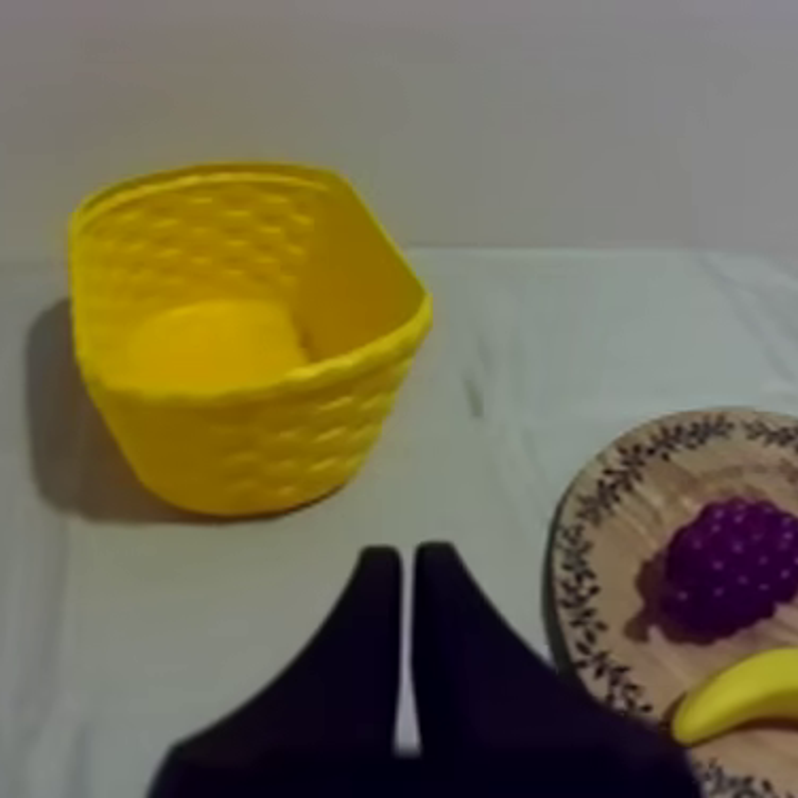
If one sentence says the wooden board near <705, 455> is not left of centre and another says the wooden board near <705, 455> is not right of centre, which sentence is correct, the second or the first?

the first

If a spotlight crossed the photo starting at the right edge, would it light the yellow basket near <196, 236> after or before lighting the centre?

after

